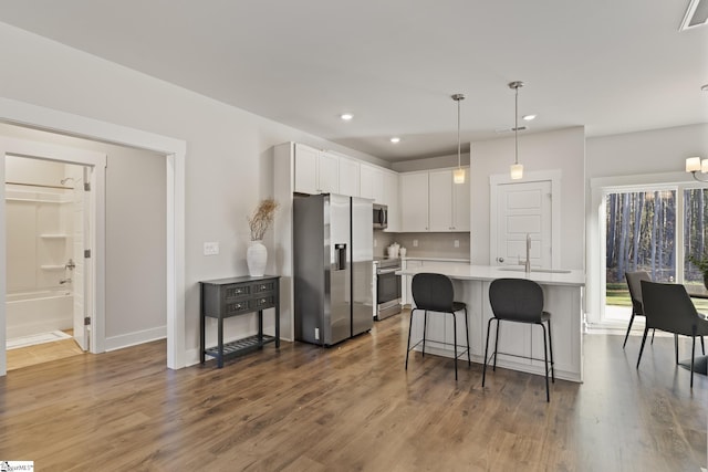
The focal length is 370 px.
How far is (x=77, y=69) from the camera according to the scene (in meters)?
2.92

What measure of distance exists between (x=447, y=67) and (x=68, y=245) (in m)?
5.73

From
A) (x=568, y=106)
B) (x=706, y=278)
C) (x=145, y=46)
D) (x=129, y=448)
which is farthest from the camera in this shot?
(x=568, y=106)

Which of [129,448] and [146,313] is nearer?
[129,448]

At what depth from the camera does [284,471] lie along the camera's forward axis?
2.04 metres

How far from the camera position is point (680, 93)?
378 cm

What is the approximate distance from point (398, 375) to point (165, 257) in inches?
135

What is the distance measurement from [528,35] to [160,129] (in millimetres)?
3254

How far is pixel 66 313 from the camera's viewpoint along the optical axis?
17.0 feet

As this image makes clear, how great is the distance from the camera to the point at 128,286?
4.43m

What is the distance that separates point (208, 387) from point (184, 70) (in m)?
2.79

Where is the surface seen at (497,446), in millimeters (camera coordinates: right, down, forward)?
(885, 1298, 2271)

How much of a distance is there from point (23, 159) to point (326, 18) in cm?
521

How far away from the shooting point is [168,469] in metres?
2.06

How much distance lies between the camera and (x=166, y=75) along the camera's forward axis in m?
3.37

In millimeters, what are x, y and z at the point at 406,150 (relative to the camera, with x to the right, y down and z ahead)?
(916, -1485, 6410)

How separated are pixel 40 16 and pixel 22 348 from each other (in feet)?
12.1

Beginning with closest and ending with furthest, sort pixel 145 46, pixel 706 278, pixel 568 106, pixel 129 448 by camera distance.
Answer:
pixel 129 448, pixel 145 46, pixel 706 278, pixel 568 106

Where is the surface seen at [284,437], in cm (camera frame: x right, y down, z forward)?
(-45, 131, 240)

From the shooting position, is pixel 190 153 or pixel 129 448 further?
pixel 190 153

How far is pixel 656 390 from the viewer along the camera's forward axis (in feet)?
9.98

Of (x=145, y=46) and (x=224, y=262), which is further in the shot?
(x=224, y=262)

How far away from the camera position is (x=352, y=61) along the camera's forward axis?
309 centimetres
